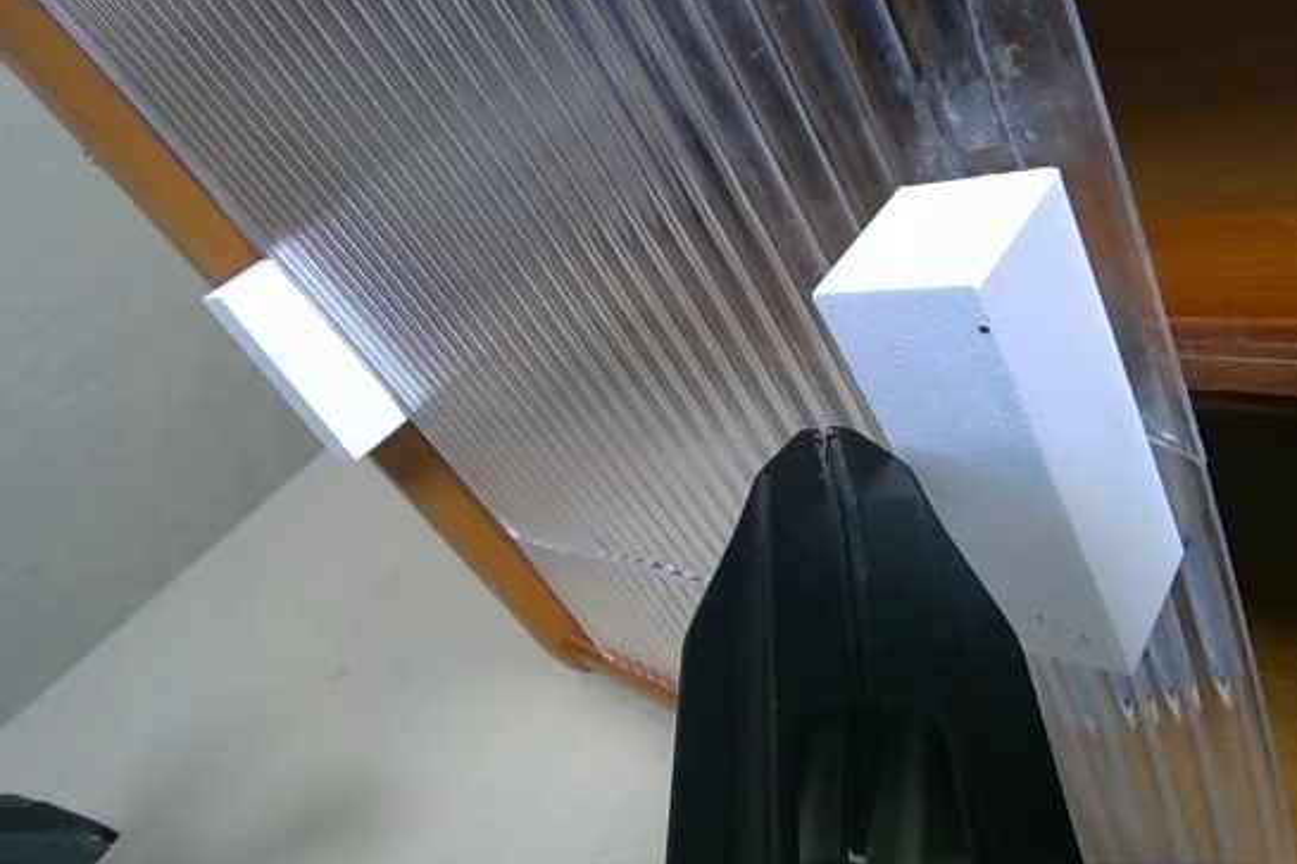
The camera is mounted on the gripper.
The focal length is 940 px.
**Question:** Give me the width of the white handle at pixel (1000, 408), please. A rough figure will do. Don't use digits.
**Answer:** two centimetres

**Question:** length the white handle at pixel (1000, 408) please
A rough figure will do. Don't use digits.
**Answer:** five centimetres

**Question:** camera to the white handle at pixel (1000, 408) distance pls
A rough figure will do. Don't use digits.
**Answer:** eight centimetres

